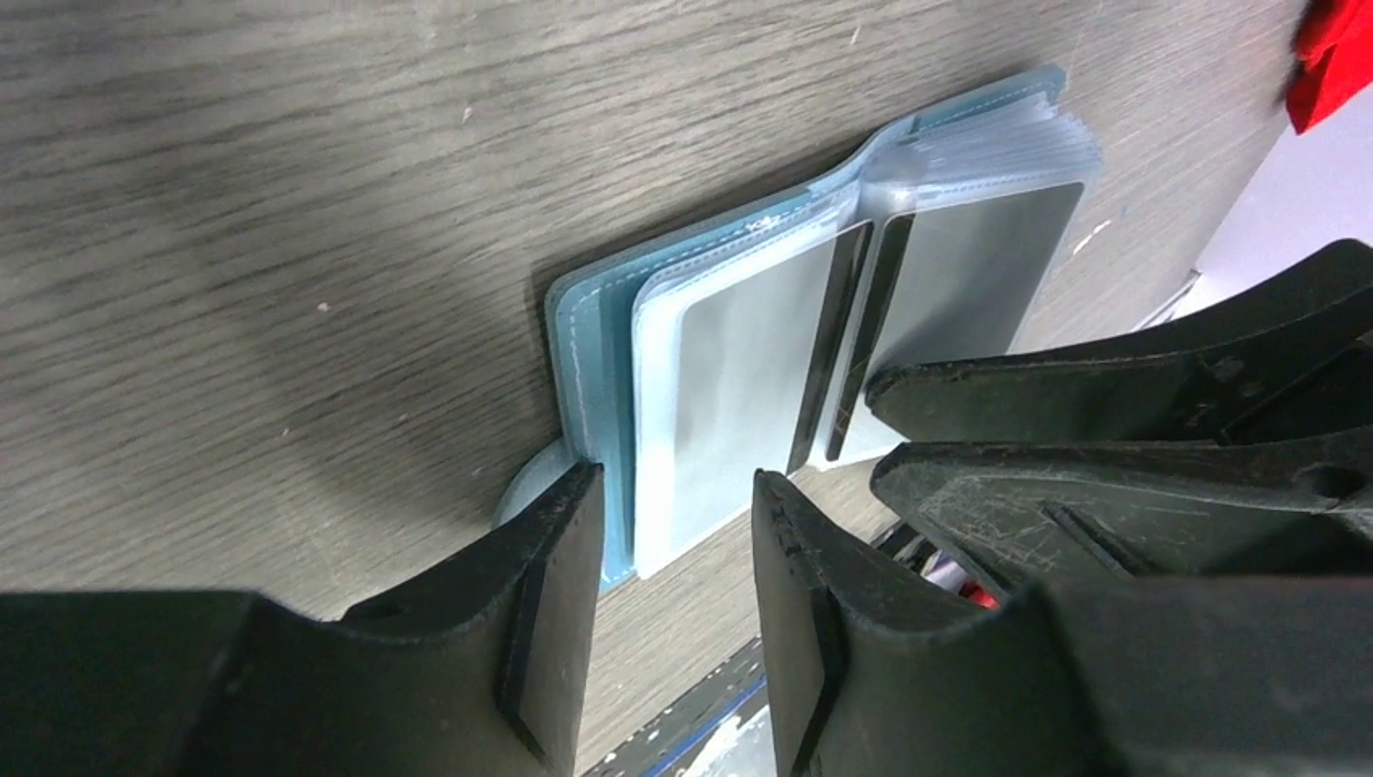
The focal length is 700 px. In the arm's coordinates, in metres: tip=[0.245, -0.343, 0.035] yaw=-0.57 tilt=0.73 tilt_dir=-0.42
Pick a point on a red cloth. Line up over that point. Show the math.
Red cloth: pixel (1336, 31)
Where the gripper would land: (654, 458)
Offset right in the picture ≈ 0.410 m
Offset up in the picture ≈ 0.007 m
Picture right, in the arm's axes = (cos(yaw), sin(yaw)) = (cos(-0.57), sin(-0.57)) = (0.842, -0.540)
Picture up, in the arm's axes = (-sin(yaw), cos(yaw)) = (0.540, 0.842)
Move = offset right × picture right + offset up × picture up = 0.410 × (0.842, -0.540) + 0.007 × (0.540, 0.842) = (0.349, -0.216) m
Goal = tip + move = (0.245, -0.343) + (0.349, -0.216) = (0.594, -0.559) m
Length of the move = √(0.349² + (-0.216)²) = 0.410 m
Already lined up (within 0.02 m)? 0.410 ≥ 0.02, so no
